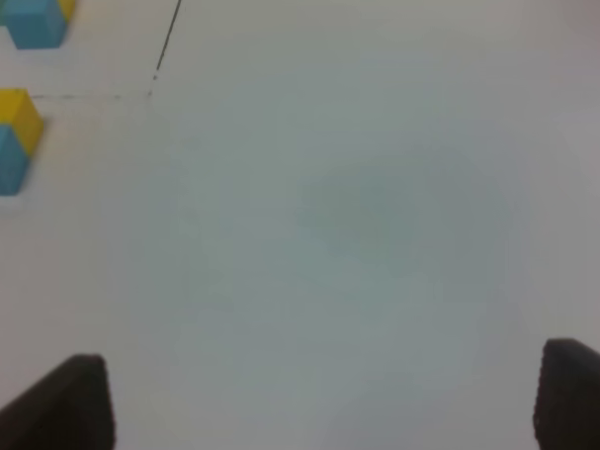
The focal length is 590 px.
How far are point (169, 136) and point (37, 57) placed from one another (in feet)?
0.483

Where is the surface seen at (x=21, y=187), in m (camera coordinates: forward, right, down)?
(0.390, -0.182, -0.024)

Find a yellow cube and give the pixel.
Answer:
[8, 111]

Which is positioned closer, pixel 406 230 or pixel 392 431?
pixel 392 431

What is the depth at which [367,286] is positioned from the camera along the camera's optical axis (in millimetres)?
337

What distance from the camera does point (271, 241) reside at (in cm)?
35.7

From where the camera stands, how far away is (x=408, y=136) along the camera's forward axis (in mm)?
409

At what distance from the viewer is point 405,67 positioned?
455 millimetres

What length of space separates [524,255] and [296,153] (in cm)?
15.7

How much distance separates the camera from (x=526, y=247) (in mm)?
351

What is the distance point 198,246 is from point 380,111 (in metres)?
0.166

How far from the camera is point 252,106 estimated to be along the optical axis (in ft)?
1.416

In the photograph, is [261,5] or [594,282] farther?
[261,5]

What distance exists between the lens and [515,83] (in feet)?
1.445

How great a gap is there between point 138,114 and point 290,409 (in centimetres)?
24.4

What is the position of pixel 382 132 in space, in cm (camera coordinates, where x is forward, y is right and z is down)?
(41.2, 5.7, -6.4)

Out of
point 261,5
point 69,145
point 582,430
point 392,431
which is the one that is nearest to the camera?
point 582,430

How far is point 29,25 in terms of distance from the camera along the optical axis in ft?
1.524
